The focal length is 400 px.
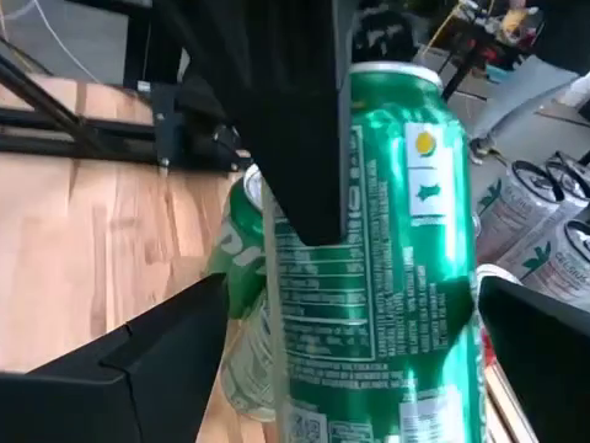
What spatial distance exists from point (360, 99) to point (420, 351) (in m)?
0.066

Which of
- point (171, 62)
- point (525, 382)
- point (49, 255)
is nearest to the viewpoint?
point (525, 382)

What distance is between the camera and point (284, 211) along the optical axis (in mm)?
103

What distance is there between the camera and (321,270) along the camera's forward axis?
0.332ft

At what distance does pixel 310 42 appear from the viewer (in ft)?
0.307

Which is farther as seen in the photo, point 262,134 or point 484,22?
point 484,22

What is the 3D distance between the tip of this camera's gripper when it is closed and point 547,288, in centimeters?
27.2

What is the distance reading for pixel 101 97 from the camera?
69.8cm

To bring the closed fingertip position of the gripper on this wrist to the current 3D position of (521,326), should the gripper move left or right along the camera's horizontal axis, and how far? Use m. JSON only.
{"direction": "right", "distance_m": 0.030}

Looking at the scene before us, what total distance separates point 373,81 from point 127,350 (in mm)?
84

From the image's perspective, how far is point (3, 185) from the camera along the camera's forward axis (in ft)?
1.755

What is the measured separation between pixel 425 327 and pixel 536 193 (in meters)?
0.294

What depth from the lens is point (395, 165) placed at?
98mm

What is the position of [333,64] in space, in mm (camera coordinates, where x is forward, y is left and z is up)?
(91, -9, 36)

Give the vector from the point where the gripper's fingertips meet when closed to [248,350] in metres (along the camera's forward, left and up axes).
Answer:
(0.142, 0.048, -0.061)

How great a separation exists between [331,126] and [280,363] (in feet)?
0.219

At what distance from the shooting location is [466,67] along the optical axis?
298.5cm

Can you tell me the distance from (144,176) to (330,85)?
58.1 cm

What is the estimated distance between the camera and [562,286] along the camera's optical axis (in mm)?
295

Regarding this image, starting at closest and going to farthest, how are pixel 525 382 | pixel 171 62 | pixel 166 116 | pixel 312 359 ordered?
1. pixel 525 382
2. pixel 312 359
3. pixel 166 116
4. pixel 171 62

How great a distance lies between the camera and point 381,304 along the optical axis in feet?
0.319

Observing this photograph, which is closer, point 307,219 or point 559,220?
point 307,219

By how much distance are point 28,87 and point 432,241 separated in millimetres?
567

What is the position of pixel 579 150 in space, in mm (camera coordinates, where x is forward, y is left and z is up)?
(3942, -3005, 748)

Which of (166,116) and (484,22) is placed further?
(484,22)

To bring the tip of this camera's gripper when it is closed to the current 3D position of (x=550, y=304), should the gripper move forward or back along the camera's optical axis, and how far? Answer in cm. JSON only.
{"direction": "back", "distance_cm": 2.7}

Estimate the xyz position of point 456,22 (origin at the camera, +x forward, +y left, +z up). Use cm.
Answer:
(230.8, -97.4, 119.6)
